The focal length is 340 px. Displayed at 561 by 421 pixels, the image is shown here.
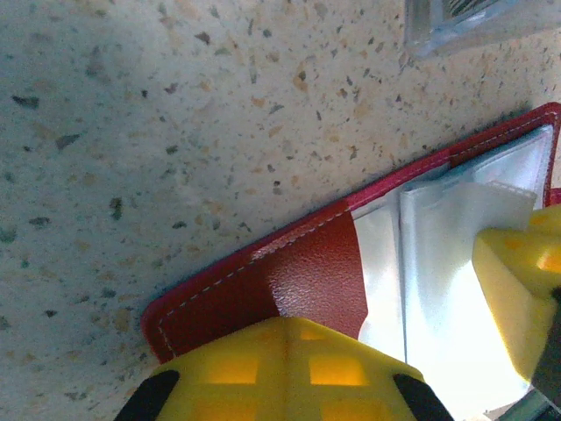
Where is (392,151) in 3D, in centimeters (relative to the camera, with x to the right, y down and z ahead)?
(3.2, -1.7, 9.9)

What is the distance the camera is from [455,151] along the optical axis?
0.357ft

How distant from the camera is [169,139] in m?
0.065

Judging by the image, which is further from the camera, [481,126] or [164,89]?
[481,126]

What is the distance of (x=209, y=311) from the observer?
7.9 centimetres

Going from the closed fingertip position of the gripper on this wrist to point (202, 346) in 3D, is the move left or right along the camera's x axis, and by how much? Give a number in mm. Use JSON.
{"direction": "left", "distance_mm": 18}

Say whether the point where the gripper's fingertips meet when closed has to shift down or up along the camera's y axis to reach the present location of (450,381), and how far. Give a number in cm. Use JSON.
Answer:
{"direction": "down", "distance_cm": 3.9}

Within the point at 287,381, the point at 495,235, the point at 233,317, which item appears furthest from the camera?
the point at 495,235

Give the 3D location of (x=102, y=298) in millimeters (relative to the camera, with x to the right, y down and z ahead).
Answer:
(-36, 18, 68)

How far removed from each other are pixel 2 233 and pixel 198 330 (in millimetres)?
43

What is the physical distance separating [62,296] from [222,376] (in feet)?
0.111

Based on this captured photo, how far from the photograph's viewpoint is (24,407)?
0.066 m

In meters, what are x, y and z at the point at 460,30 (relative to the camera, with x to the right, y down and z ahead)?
(0.053, -0.052, 0.098)

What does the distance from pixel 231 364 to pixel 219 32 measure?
2.56 inches

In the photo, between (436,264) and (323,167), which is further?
(436,264)

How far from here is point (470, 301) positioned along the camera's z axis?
12.7 cm

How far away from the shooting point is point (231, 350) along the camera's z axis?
71 mm

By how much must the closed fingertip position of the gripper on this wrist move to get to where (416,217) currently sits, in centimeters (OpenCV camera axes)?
(4.1, -3.2, 1.1)

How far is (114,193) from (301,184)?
4.2 centimetres

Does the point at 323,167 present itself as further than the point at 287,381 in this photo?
Yes

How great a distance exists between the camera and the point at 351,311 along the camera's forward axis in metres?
0.105

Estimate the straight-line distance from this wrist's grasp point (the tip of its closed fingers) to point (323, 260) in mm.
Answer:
23

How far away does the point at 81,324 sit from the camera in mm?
67

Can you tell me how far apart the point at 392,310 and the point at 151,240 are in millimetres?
84

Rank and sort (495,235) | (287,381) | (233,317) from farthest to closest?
(495,235) → (233,317) → (287,381)

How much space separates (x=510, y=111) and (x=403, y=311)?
0.276 ft

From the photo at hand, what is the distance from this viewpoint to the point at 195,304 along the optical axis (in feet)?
0.252
